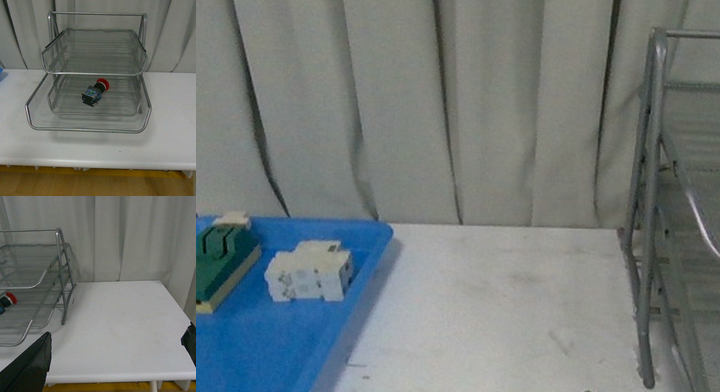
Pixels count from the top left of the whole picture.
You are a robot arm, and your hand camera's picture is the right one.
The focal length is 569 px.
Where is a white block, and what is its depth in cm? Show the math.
Location: (307, 271)
Opposite edges: (266, 271), (352, 271)
Size in the image = 352 - 266 = 86 px
Physical size ≈ 8.4 cm
Depth = focal length × physical size / size in the image = 569 × 8.4 / 86 = 55.6 cm
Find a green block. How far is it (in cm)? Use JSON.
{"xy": [213, 264], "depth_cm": 58.8}
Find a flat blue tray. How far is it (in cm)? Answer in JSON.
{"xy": [225, 354], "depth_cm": 50.9}
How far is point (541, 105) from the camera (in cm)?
61.1
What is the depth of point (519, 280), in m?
0.620
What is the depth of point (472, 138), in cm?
64.2
